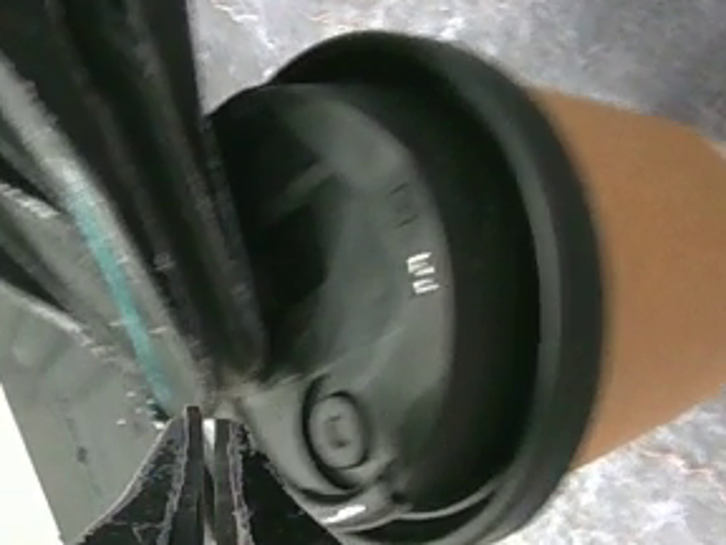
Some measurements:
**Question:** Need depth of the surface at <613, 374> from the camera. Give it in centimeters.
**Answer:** 15 cm

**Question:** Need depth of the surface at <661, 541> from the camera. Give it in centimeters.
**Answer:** 24 cm

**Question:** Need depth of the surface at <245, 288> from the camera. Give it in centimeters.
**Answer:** 16 cm

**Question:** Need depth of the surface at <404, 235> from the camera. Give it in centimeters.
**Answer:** 13 cm

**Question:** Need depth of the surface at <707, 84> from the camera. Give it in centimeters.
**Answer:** 22 cm

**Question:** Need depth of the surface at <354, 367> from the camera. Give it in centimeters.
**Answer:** 14 cm

